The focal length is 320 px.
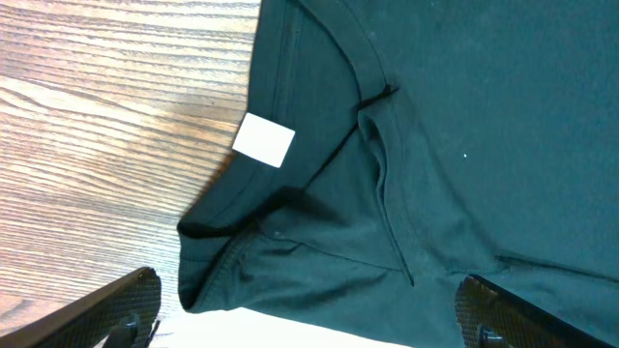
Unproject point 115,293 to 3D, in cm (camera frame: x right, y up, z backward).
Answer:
(-4.7, -2.8, -7.4)

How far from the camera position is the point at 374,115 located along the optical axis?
21.8 cm

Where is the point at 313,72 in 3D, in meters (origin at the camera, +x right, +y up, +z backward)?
(0.002, 0.069, -0.210)

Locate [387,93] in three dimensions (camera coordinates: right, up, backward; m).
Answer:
(0.053, 0.057, -0.218)

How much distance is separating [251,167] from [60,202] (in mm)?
137

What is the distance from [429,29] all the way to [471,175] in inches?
4.40

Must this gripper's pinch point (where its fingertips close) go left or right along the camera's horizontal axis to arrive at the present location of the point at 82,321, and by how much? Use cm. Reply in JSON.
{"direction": "left", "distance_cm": 4.6}

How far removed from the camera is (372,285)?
0.256m

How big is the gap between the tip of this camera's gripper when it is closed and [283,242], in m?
0.141

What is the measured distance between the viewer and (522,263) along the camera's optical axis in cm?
26.8

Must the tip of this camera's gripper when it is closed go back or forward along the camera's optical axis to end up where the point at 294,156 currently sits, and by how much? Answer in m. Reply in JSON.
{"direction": "forward", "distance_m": 0.129}

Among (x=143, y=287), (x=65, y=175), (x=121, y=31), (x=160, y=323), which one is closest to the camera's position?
(x=143, y=287)

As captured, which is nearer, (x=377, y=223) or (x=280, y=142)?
(x=280, y=142)

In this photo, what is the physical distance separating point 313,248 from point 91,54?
197mm

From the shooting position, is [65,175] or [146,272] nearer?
[146,272]

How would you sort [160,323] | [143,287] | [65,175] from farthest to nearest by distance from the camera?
[160,323], [65,175], [143,287]

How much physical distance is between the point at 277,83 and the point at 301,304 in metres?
0.172

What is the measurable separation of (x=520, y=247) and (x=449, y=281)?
6.7cm

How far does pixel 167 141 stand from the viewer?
0.701 feet

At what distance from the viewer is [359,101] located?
0.218 meters

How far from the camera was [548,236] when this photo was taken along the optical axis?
0.263 metres

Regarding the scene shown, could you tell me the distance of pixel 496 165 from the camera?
9.46 inches

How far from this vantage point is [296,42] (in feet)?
0.667

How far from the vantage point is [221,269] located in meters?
0.229

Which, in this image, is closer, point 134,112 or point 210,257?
point 134,112

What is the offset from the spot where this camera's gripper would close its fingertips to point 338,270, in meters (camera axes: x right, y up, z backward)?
(0.023, -0.042, -0.154)

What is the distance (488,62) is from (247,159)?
0.597 feet
